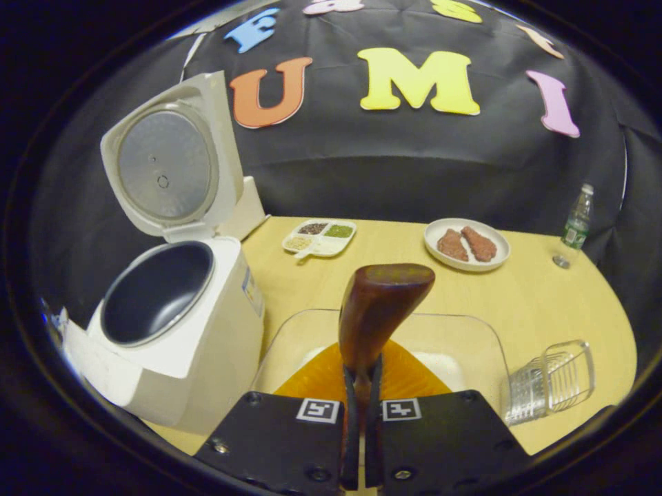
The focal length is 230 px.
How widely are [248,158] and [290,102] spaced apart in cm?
27.1

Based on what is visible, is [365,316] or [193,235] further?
[193,235]

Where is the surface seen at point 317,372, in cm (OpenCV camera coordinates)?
(-0.9, 7.2, 9.7)

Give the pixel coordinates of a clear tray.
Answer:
[469,337]

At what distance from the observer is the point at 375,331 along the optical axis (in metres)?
0.084

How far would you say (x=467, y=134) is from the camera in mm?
470

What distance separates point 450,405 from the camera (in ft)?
0.167

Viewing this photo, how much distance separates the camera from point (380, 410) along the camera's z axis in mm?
58

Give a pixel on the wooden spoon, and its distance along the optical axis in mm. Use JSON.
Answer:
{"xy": [378, 310], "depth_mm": 78}

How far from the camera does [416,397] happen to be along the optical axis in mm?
67

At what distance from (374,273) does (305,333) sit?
265mm

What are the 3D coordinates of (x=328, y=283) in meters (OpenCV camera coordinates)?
(-0.005, 0.075, 0.409)

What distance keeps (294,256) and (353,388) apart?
0.435 metres

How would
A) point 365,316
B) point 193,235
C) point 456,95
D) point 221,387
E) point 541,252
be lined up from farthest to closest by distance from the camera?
point 456,95
point 541,252
point 193,235
point 221,387
point 365,316

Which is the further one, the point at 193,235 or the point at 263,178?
the point at 263,178

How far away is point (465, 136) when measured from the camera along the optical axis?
1.560 feet

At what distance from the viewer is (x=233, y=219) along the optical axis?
54.9 cm

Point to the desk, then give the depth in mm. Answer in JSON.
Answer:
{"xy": [538, 296], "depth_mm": 265}

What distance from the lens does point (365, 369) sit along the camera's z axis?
0.324 ft

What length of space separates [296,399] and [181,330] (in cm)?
14.7
